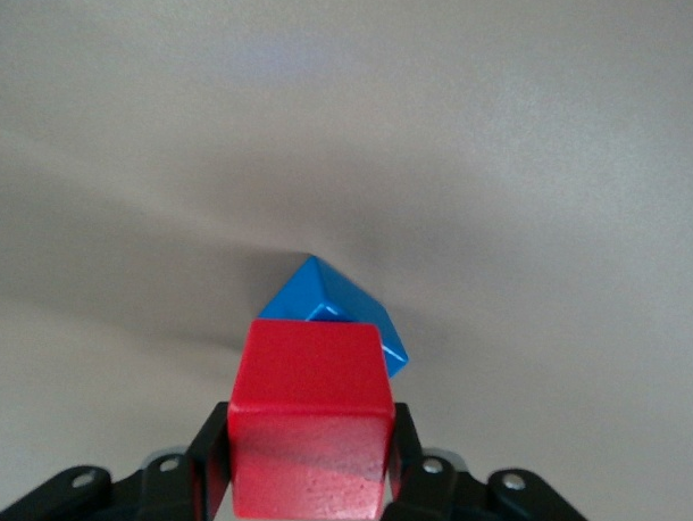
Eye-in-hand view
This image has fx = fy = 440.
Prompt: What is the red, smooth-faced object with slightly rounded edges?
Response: It is a red toy block.

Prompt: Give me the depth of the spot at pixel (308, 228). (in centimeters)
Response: 20.7

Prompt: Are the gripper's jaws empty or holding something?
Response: The jaws are holding something.

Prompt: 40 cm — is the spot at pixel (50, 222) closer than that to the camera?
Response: Yes.

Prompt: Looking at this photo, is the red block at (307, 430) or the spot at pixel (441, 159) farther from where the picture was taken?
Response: spot at pixel (441, 159)

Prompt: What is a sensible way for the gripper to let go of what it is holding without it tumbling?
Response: Lower it gently, then open slowly.

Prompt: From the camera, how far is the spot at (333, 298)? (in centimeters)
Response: 18.0

